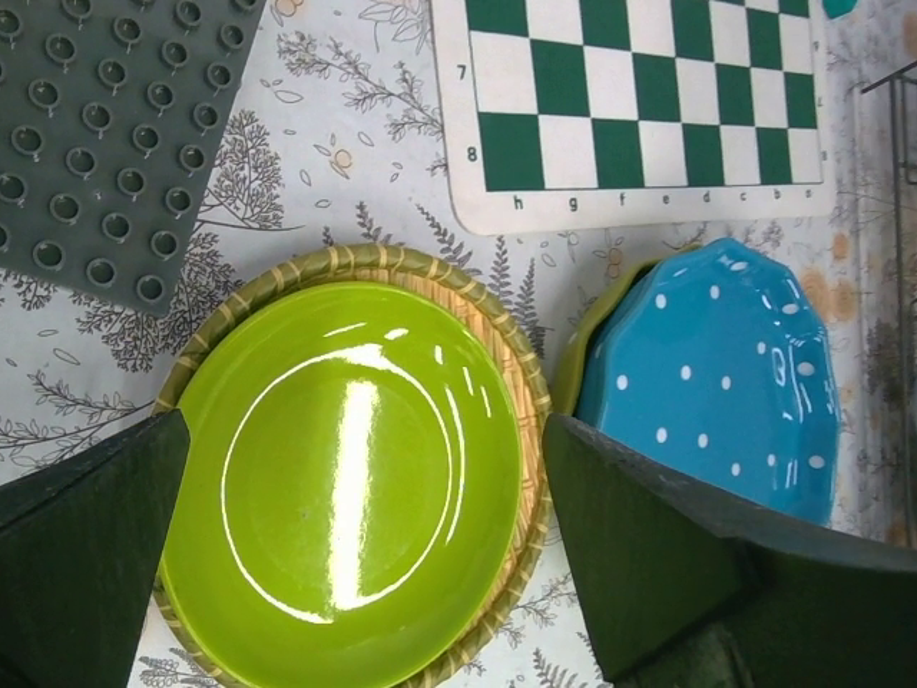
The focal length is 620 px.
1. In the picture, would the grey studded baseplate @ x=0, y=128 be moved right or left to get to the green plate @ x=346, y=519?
right
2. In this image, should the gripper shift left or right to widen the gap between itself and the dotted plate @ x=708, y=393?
left
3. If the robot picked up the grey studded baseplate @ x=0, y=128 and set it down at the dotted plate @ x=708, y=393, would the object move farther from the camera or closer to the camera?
farther
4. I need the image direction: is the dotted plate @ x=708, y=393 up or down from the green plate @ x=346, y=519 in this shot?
up
